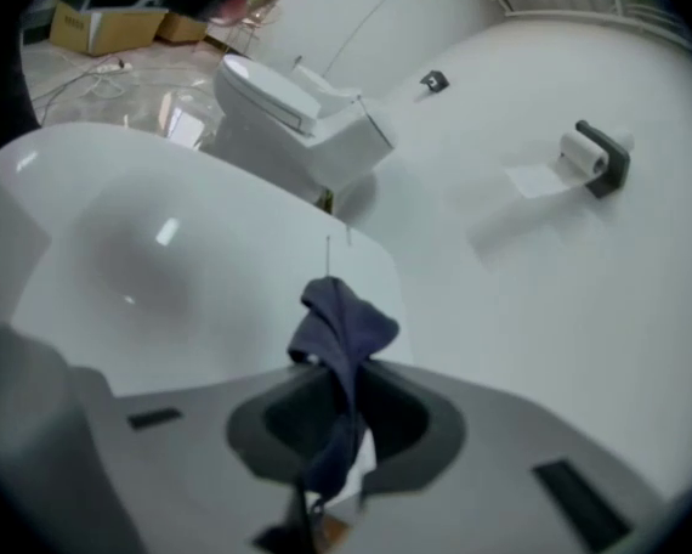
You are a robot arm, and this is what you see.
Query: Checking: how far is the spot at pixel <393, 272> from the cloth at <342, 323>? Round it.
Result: approximately 0.29 metres
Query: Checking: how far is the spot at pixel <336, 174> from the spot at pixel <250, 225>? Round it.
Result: approximately 0.56 metres
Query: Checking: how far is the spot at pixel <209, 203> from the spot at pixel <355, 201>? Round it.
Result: approximately 0.83 metres
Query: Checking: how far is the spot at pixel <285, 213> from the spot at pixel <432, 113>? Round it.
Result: approximately 1.07 metres
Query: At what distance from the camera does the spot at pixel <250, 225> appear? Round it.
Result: approximately 0.19 metres
